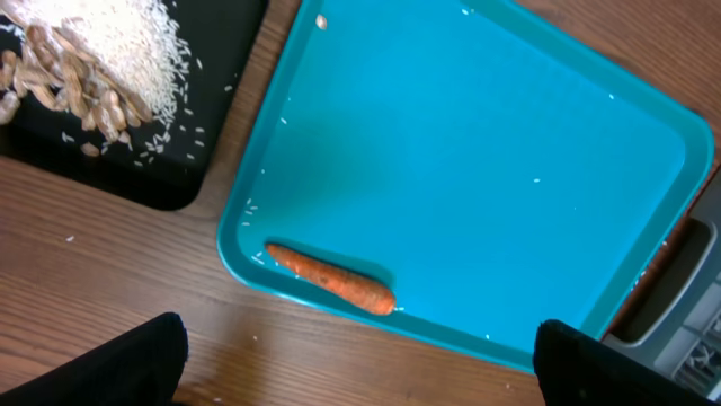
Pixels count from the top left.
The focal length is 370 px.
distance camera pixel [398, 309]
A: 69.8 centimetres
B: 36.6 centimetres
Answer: B
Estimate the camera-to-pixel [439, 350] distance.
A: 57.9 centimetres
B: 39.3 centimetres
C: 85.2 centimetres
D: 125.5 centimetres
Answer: B
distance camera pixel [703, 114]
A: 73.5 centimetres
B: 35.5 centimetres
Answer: B
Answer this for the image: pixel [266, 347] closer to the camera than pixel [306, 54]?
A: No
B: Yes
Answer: A
